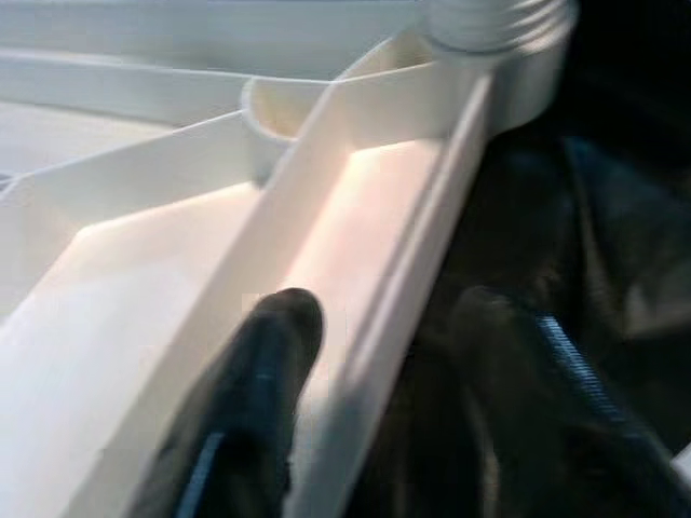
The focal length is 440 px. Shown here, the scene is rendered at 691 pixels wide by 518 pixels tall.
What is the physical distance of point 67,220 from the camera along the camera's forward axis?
0.198 meters

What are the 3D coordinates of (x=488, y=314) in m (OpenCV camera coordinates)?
(0.026, 0.010, 0.083)

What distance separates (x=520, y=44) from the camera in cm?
13.6

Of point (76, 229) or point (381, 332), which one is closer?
point (381, 332)

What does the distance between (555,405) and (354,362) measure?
0.049 m

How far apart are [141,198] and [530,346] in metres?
0.178

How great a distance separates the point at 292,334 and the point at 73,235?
170mm

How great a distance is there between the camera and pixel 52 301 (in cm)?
18.1

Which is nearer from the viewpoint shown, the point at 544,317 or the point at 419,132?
the point at 544,317

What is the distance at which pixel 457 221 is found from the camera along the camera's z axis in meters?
0.148

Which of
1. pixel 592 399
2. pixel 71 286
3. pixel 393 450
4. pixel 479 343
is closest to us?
pixel 592 399

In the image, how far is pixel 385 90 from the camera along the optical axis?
15.7cm

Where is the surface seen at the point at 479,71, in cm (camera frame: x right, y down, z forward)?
(4.3, -6.3, 14.4)

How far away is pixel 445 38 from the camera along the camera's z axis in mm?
142

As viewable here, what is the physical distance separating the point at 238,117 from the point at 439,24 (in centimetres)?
7.9

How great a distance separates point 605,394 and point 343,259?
0.090 metres

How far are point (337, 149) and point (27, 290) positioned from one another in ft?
0.485

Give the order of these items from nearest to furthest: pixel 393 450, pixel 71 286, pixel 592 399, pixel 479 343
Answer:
pixel 592 399 < pixel 479 343 < pixel 393 450 < pixel 71 286

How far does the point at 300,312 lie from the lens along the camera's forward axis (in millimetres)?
90

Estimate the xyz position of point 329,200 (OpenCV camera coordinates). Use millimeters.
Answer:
(-7, -22, 163)

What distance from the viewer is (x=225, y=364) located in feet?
0.225

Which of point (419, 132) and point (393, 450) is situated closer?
point (393, 450)

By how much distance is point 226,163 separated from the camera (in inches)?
7.04
